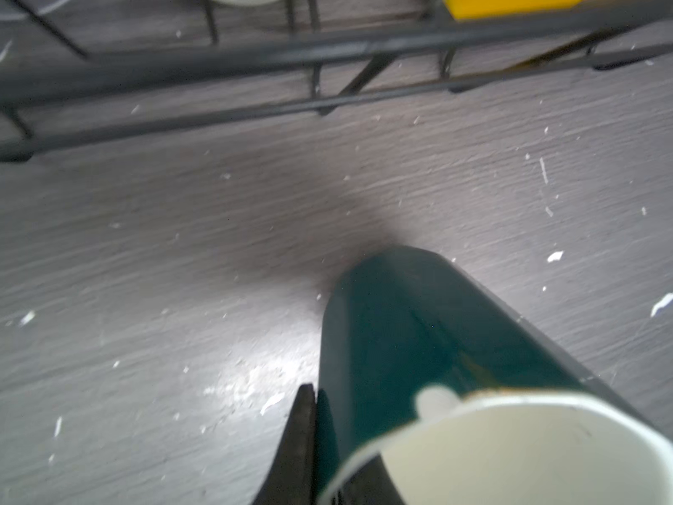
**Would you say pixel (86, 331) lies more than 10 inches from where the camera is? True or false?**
False

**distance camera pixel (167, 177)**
About 14.5 centimetres

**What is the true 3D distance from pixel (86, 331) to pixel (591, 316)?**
About 33.0 centimetres

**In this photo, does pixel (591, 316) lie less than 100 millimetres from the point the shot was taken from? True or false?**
False

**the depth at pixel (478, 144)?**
About 18.3 centimetres

